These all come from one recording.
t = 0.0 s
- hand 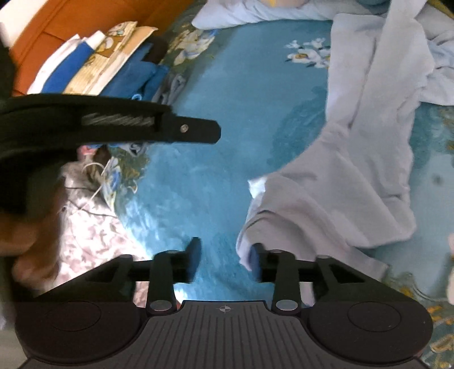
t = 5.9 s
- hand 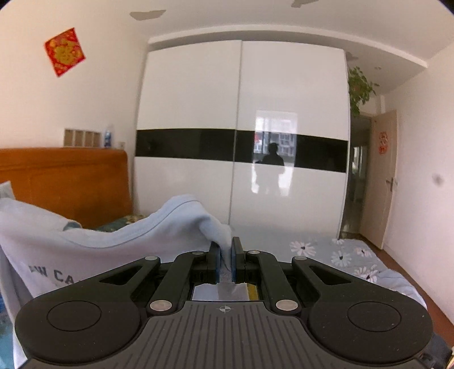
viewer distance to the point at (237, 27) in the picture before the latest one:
18 in
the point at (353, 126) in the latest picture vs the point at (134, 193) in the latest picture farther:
The point at (353, 126) in the latest picture
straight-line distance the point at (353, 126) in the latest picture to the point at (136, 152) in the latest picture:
131 in
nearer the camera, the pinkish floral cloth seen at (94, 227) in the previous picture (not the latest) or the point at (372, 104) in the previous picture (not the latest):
The point at (372, 104) in the previous picture (not the latest)
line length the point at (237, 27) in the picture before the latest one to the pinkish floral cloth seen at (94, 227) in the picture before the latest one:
29 in
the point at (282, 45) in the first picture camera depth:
14 in
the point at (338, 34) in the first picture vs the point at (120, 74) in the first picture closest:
The point at (338, 34) in the first picture
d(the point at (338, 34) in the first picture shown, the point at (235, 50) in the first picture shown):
10 in
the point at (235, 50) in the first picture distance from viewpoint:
17 in
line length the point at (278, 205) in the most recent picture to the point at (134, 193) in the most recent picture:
59 in
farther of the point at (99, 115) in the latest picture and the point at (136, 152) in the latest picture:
The point at (136, 152) in the latest picture
